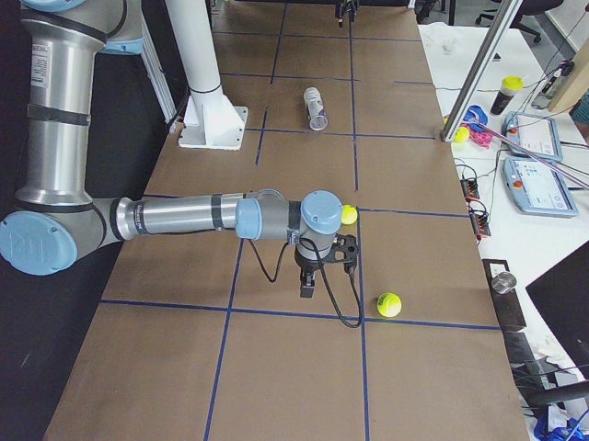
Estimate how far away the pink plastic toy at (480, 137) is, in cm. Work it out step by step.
Actual size ≈ 10.3 cm
Endpoints: (470, 132), (491, 142)
Size in pixels = √((491 − 470)² + (142 − 132)²) = 23 px
Focal length ≈ 340 px
Depth = focal length × actual size / size in pixels = 340 × 10.3 / 23 = 152.3 cm
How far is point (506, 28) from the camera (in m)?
1.042
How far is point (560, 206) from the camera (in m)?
1.340
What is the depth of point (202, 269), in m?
1.097
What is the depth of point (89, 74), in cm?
56.7
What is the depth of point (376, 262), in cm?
111.4
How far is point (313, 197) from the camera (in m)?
0.608
